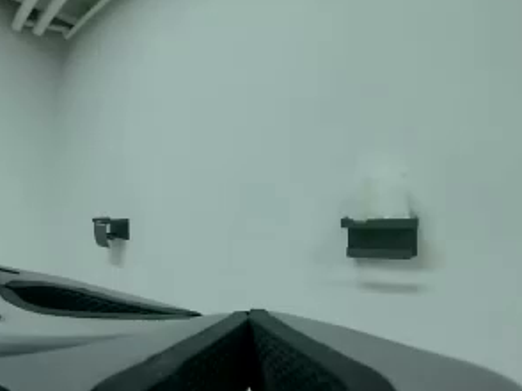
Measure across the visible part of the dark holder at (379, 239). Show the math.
Actual size ≈ 17.0 cm
Opposite edges: (348, 238), (418, 238)
Size in the image = 418 − 348 = 70 px
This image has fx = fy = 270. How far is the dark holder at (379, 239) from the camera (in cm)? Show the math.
Depth = focal length × actual size ÷ size in the image = 270 × 17.0 ÷ 70 = 65.6 cm
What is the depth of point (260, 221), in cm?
80.9
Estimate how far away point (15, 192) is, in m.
1.62
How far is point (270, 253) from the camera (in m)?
0.78
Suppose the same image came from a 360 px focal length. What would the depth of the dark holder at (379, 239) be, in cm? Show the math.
Depth = focal length × actual size ÷ size in the image = 360 × 17.0 ÷ 70 = 87.4 cm
